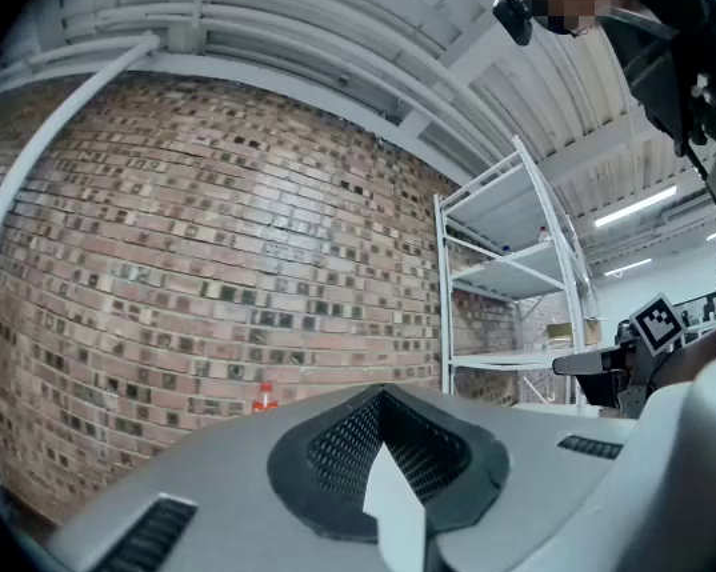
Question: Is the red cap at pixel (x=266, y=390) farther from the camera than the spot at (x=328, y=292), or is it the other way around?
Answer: spot at (x=328, y=292)

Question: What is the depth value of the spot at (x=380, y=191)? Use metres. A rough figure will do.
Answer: 1.02

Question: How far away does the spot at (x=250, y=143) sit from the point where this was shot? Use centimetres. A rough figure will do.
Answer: 76

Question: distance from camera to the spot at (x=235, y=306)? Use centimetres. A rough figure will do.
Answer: 63

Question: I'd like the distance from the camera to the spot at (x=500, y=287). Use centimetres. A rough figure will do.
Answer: 110

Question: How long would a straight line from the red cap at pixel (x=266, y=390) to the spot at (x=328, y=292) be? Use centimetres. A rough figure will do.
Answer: 41

